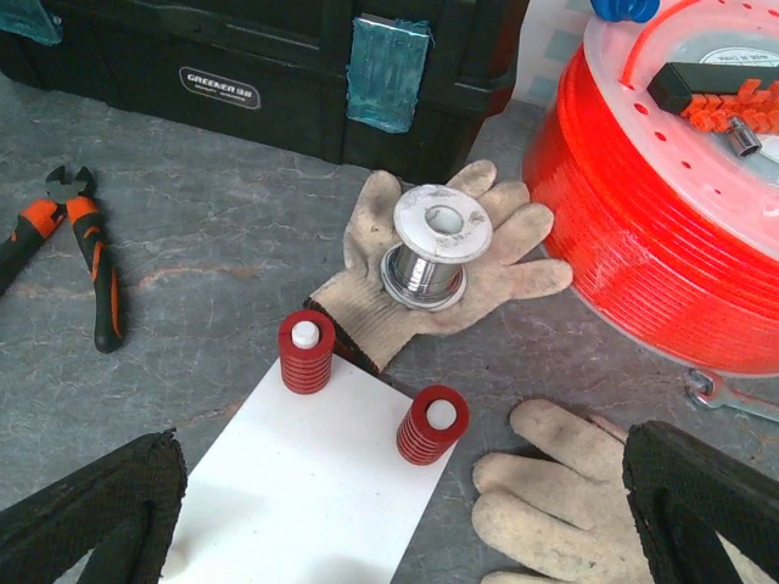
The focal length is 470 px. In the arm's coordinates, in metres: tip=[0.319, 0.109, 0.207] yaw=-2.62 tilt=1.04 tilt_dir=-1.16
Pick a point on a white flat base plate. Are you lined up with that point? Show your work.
White flat base plate: at (304, 499)
Where the gripper would land if lowered vertically: (332, 533)
Gap right in the image ≈ -0.015 m
Gap up in the image ≈ 0.016 m
Image right, in the arm's axes = (cos(yaw), sin(yaw)) = (cos(-2.62), sin(-2.62)) = (-0.867, -0.498)
Image up, in the arm's axes = (-sin(yaw), cos(yaw)) = (0.498, -0.867)
Move = gap right × image right + gap up × image up = -0.015 × (-0.867, -0.498) + 0.016 × (0.498, -0.867) = (0.021, -0.006) m
New position = tip + move = (0.319, 0.109) + (0.021, -0.006) = (0.340, 0.103) m
Length of the move = √(0.021² + (-0.006)²) = 0.022 m
Lined up (within 0.02 m)? 0.022 ≥ 0.02, so no
